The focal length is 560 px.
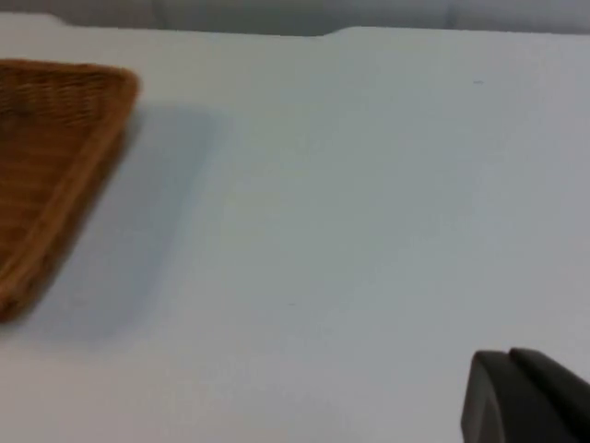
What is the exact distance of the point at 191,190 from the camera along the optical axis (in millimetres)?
549

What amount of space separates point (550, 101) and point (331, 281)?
1.134 feet

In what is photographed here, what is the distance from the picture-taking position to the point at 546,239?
0.494 m

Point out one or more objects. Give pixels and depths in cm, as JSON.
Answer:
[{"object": "basket", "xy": [55, 157], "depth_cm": 57.8}]

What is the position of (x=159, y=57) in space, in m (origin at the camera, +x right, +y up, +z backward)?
(-0.168, 0.225, -0.707)

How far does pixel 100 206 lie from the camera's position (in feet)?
1.764

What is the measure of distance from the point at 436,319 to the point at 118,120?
0.350 m

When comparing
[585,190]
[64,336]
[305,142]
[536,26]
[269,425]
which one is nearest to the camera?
[269,425]

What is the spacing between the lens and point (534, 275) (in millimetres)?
469

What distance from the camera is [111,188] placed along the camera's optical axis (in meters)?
0.553

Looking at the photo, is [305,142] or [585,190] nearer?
[585,190]

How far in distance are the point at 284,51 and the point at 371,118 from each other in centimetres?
17.0

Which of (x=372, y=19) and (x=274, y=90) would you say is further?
(x=372, y=19)

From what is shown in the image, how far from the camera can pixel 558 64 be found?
26.33 inches

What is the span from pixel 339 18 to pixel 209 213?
391 millimetres

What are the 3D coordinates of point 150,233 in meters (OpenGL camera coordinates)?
(-0.131, 0.004, -0.514)

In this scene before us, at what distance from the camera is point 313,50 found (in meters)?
0.707

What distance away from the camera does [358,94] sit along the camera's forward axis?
2.109 feet
